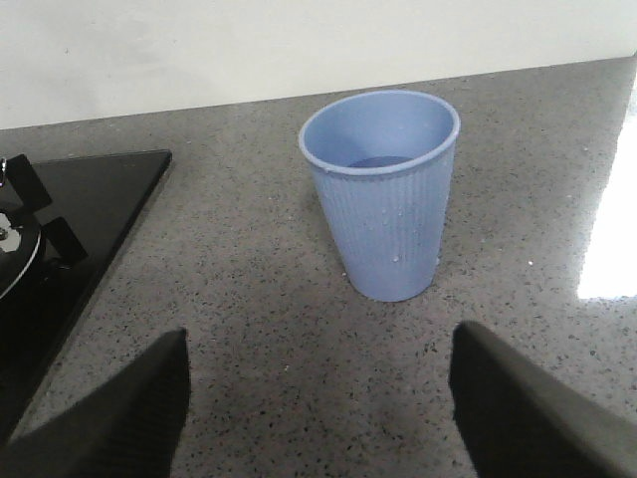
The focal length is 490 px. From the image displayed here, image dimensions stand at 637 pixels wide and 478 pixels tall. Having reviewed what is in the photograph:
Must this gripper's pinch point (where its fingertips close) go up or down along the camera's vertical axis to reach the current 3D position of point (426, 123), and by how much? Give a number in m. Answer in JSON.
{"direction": "up", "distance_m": 0.090}

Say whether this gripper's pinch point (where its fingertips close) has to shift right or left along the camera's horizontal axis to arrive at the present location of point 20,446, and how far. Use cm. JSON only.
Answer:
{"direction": "left", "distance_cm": 4.4}

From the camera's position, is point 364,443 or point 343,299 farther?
point 343,299

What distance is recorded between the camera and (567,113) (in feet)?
1.411

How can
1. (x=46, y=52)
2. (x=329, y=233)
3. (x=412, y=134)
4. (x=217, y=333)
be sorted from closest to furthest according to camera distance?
(x=412, y=134), (x=217, y=333), (x=329, y=233), (x=46, y=52)

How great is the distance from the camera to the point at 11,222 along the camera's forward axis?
0.408 meters

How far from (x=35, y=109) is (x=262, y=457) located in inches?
20.86

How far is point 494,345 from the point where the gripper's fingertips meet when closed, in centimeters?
3.9

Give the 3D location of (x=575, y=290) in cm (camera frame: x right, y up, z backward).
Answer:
(14.8, -3.6, -28.6)

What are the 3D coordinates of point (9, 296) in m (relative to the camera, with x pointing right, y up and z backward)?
(-0.225, -0.049, -0.354)

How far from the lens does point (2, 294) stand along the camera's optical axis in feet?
1.162

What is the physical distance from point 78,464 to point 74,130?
0.589 meters

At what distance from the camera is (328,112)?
28.0cm

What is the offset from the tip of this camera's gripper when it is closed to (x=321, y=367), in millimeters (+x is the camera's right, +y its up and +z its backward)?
(-1, -46, -156)

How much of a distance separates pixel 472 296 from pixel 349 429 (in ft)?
0.359

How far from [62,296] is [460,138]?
1.110 ft

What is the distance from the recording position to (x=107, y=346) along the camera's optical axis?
313 mm

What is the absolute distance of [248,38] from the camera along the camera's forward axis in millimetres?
508

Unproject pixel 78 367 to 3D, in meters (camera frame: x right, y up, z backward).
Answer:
(-0.151, -0.086, -0.303)

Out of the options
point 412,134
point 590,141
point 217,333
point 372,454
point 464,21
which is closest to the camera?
point 372,454

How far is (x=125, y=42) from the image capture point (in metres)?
0.521

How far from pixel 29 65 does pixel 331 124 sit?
1.448 ft

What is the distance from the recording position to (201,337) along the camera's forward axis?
30.5 centimetres

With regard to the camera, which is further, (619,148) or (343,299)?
(619,148)

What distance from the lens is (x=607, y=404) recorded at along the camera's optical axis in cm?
23.3

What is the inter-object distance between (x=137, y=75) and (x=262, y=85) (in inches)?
5.48

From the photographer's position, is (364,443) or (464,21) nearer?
(364,443)
